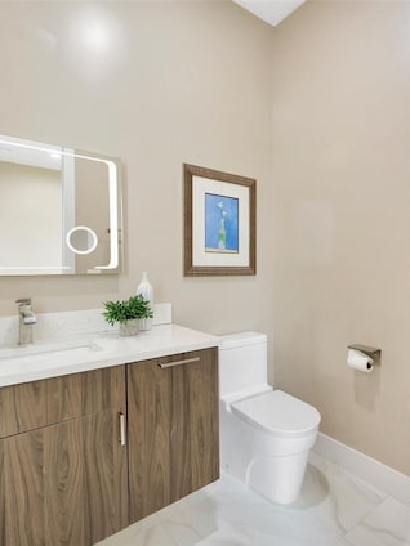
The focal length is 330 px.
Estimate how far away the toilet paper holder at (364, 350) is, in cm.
183.8
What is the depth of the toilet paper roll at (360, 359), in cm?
184.4
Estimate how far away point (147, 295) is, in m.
1.777
